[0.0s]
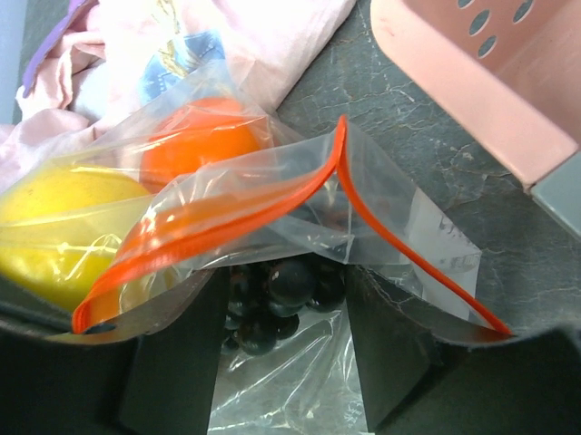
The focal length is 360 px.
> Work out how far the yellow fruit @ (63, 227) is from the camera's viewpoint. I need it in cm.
I'd say 13.8 centimetres.
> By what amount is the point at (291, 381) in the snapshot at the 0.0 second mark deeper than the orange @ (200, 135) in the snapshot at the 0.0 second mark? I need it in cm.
The point at (291, 381) in the snapshot at the 0.0 second mark is 2.7 centimetres farther back.
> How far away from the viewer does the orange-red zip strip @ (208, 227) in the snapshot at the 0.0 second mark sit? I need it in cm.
11.3 centimetres or so.
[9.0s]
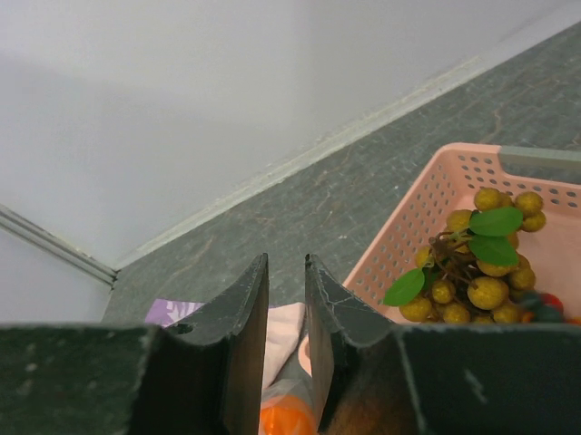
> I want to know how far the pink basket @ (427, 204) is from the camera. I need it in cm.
It's about 40.7 centimetres away.
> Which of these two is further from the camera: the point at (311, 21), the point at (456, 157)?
The point at (311, 21) is the farther one.
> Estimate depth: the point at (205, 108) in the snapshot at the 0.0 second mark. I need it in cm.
18.5 centimetres, roughly.
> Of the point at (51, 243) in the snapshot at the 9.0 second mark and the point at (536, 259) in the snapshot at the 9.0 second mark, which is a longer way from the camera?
The point at (51, 243) in the snapshot at the 9.0 second mark.
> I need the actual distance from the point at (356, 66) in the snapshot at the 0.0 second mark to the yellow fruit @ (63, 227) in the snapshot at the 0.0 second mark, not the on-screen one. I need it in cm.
That's roughly 15.7 centimetres.
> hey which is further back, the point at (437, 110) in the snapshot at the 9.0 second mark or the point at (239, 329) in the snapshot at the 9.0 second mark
The point at (437, 110) in the snapshot at the 9.0 second mark is further away.
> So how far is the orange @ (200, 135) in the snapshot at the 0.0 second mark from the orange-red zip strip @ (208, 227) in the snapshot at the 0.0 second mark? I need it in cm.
~6.8 centimetres
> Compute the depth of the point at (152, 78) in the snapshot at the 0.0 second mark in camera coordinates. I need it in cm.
About 23.5 centimetres from the camera.
